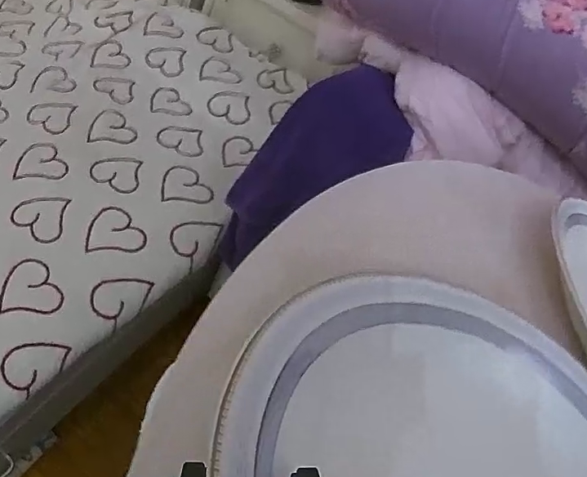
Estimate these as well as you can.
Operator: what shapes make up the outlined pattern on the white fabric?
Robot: hearts
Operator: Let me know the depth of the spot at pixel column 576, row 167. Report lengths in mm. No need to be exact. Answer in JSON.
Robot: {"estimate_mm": 582}
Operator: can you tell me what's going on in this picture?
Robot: a big pale round dish sits on a round, light-colored surface, next to white fabric with a heart pattern and some purple and pink soft things.
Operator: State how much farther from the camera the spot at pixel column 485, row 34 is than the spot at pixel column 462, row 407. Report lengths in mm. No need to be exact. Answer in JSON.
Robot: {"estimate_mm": 338}
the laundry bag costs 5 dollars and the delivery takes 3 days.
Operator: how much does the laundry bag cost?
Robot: 5 dollars
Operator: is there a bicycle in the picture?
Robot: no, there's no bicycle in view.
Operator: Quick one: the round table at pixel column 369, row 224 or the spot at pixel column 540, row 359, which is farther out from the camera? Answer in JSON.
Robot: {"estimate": "round table at pixel column 369, row 224"}
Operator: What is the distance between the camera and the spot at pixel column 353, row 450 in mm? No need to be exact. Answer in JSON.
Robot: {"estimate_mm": 146}
